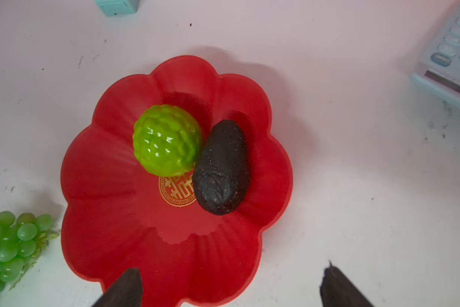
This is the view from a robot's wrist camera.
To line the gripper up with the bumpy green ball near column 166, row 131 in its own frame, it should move 2.9 inches left and 1.0 inches down.
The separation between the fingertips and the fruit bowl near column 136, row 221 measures 9.6 inches.
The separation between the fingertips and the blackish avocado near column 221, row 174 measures 6.0 inches.
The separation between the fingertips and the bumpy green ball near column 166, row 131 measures 7.6 inches.
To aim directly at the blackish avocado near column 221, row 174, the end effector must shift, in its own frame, down.
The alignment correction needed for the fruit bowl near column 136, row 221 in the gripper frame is 4.7 inches left and 5.2 inches down.
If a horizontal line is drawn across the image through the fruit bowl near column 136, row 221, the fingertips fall below it.
